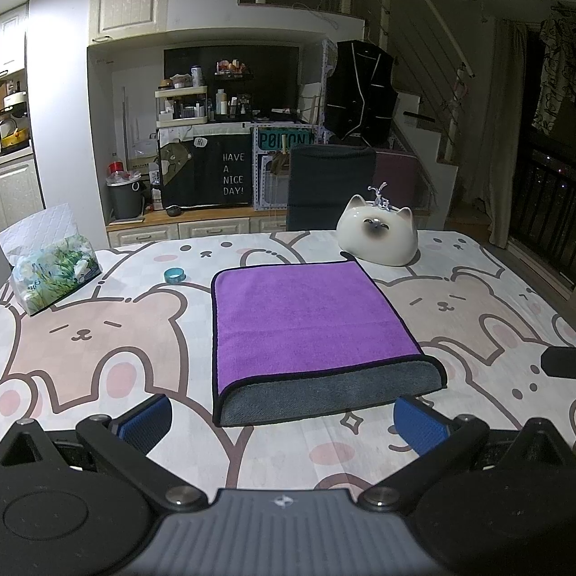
Starting from the middle of the photo, should the arm slide right or left to touch the tissue pack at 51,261?
Answer: left
Turning the picture a quarter turn counterclockwise, is the grey underside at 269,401 then below or above the tissue pack?
Answer: above
Someone sees this photo directly on a screen. Which half, left or right, should they look at to find the part of the bear-print table cover at 129,336?
Answer: left
If detections are sorted by top-left-origin y in ascending order, which comes first, the tissue pack or the grey underside?
Answer: the tissue pack
